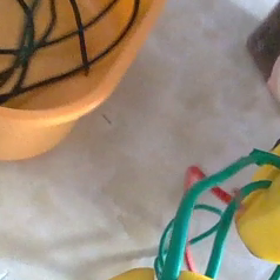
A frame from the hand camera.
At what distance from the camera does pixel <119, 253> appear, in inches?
9 in.
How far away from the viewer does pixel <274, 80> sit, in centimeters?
33 cm.
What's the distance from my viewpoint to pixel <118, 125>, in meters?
0.28 m.
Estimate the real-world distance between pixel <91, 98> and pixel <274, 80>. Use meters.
0.18 m.
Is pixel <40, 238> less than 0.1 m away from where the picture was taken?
No.
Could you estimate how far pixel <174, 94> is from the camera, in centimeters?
31 cm.
